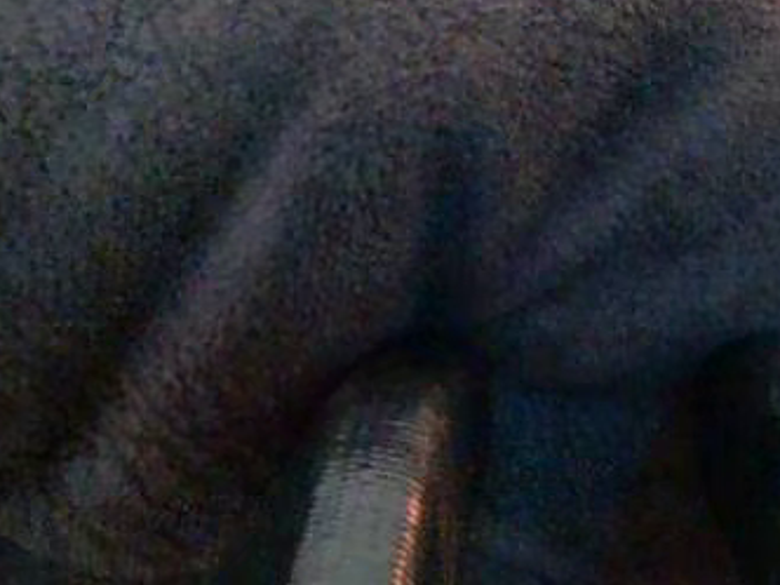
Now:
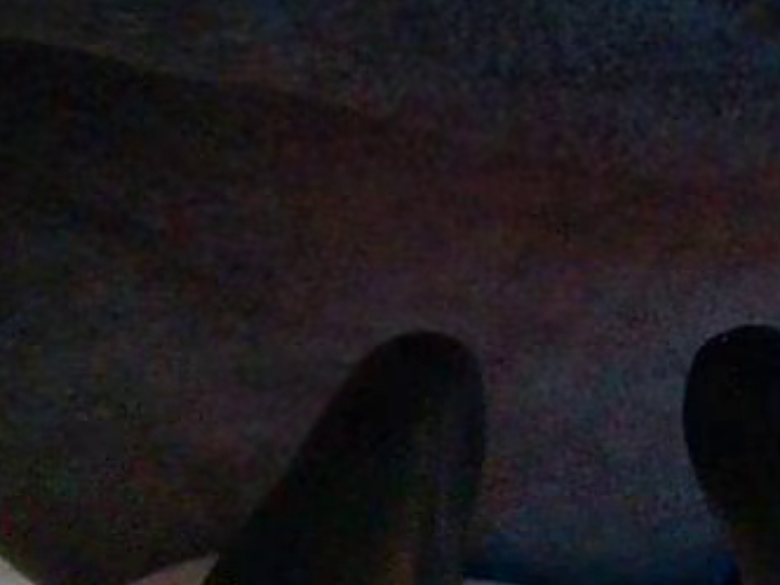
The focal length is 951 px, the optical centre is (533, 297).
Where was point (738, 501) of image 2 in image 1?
on the gripper
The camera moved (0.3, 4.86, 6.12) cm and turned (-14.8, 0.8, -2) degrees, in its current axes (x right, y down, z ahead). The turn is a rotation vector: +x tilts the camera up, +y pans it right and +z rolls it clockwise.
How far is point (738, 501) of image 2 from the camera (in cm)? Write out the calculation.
Same point in image 1: it moves with the camera, so can't triangulate
Depth by eye ~ 9.2 cm
